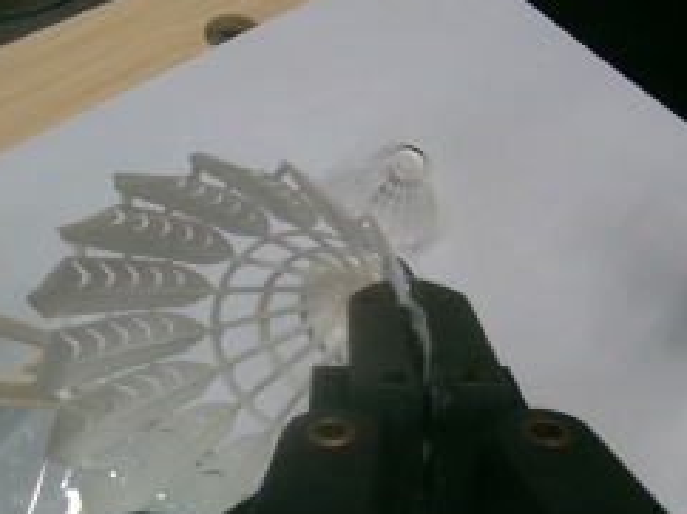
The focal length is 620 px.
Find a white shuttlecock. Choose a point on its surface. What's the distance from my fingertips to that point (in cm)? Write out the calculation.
Where the fingertips would meet: pixel (396, 335), depth ≈ 11.4 cm
White shuttlecock: pixel (390, 194), depth ≈ 44.4 cm
Forward = object depth − fingertip depth = 44.4 − 11.4 = 33.0 cm
Right of the fingertips ≈ 2.3 cm
Down from the fingertips ≈ -8.0 cm
Straight-line distance = √(forward² + right² + down²) = √(33.0² + 2.3² + (-8.0)²) = 34.0 cm
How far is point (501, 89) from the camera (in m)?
0.52
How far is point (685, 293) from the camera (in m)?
0.46
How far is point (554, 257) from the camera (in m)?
0.45
